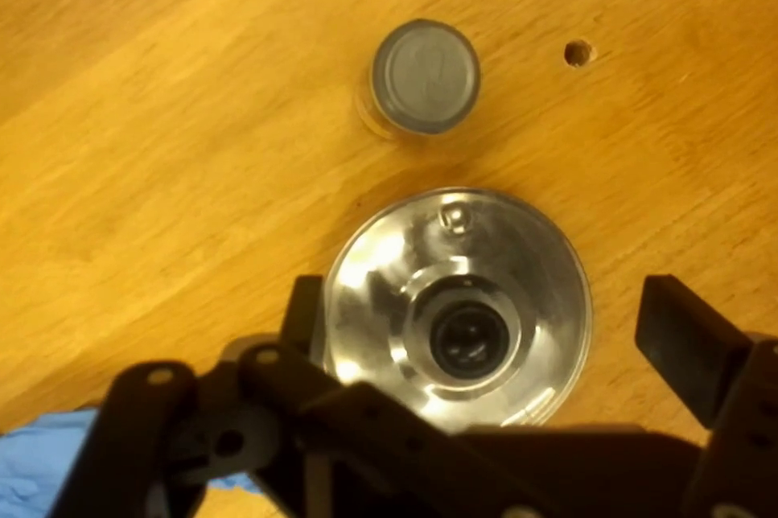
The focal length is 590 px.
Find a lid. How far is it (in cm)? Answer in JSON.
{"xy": [461, 314], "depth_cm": 18.4}
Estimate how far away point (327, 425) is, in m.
0.089
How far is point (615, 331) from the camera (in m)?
0.218
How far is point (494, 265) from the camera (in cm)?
19.6
